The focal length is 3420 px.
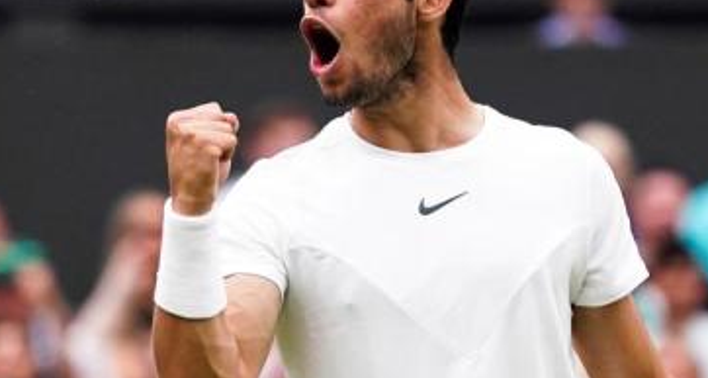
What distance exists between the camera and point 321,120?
12.7 metres

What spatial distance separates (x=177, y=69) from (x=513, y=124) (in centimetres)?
728

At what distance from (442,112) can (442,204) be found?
193mm

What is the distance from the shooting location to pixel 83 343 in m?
11.1

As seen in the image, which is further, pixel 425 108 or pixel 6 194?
pixel 6 194

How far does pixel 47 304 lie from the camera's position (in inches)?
440

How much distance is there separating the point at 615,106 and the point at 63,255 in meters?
2.24

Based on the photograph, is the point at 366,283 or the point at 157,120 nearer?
the point at 366,283

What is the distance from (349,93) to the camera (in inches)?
220

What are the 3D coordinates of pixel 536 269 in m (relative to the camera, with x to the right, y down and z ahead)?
(0.30, 0.13, 5.62)

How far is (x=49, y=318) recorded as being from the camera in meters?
11.1

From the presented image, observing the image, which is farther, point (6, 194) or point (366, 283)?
point (6, 194)

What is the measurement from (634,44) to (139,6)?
1.93 m

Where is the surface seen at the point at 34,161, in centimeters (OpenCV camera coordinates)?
(-120, -10, 1282)

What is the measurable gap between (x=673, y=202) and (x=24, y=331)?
2.46 m

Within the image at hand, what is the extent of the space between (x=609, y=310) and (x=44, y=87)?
7318 mm

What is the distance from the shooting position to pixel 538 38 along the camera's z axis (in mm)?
13326

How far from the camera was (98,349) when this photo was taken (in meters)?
11.1

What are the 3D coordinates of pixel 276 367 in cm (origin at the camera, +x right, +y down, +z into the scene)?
(-25, 57, 1092)

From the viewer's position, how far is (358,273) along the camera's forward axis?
5541mm

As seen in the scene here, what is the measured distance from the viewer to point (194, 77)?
13033 mm
